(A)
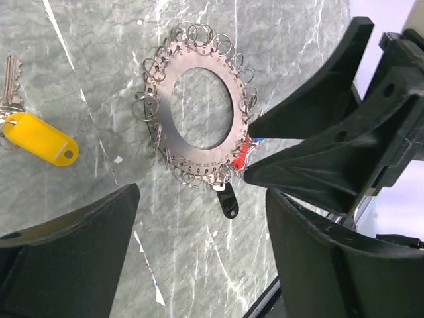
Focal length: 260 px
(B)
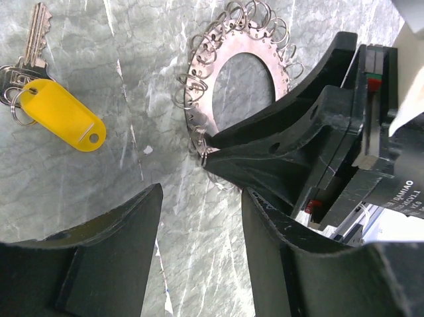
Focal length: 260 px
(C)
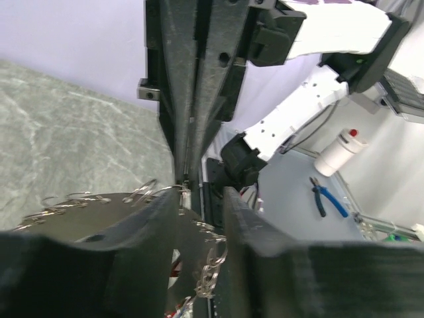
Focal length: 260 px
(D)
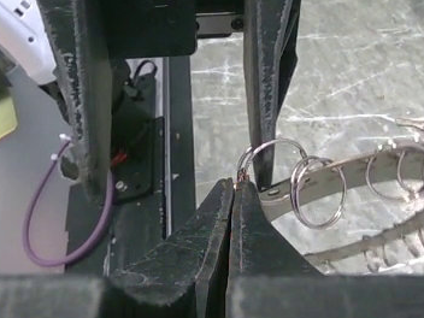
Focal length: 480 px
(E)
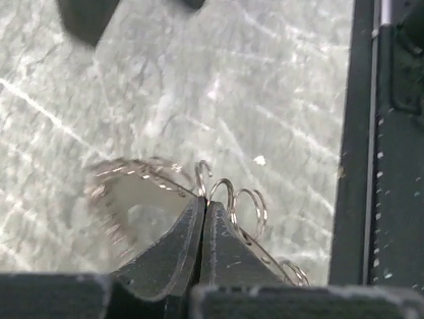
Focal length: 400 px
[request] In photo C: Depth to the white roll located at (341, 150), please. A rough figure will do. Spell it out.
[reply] thirty-three inches
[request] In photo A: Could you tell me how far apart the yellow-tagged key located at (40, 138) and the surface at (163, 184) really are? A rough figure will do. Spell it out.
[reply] four inches
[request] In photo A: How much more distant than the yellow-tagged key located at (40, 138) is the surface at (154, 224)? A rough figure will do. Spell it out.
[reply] three inches
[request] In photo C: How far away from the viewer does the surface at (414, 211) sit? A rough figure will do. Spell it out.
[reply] fifty inches
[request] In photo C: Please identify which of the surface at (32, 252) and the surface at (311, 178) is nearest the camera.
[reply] the surface at (32, 252)
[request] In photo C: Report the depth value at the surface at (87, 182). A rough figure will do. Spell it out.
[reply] eighteen inches
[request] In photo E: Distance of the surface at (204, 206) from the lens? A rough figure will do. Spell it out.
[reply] five inches
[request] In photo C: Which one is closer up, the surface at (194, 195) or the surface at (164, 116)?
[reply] the surface at (164, 116)
